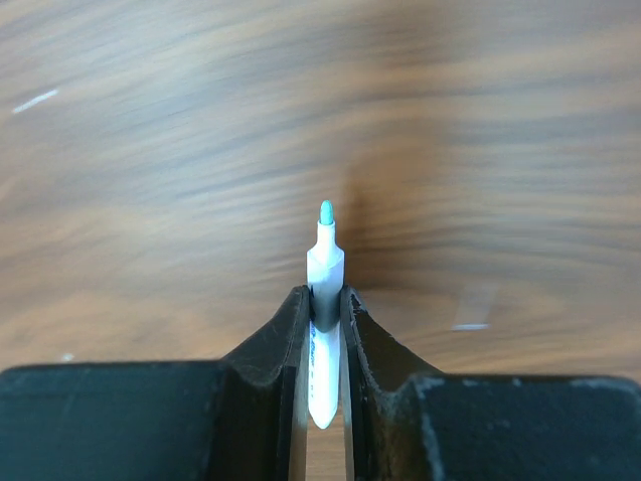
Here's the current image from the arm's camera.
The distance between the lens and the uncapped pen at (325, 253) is 12.9 centimeters.
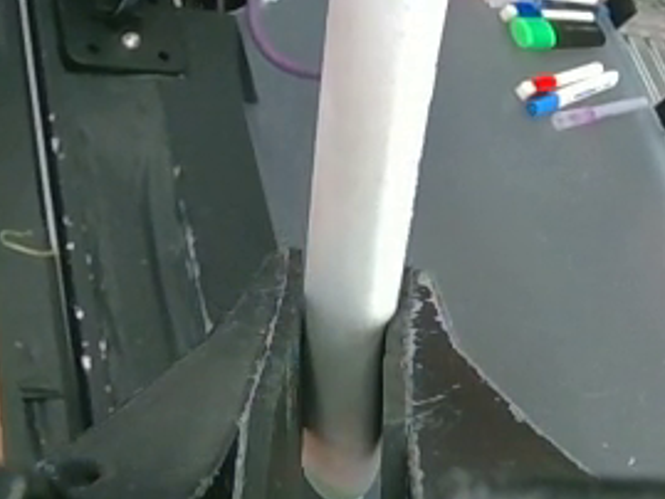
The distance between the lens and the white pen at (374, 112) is 10.3 centimeters.
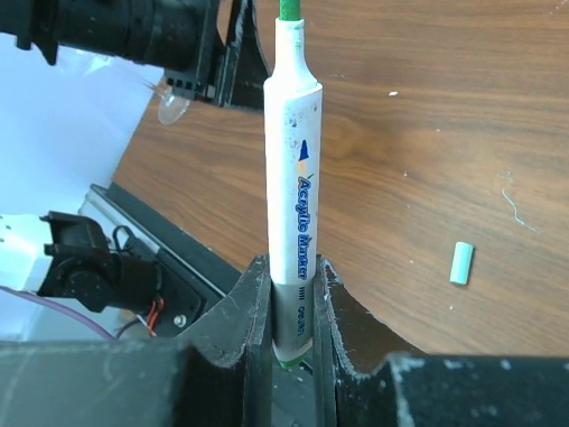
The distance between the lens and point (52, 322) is 71.8 centimeters.
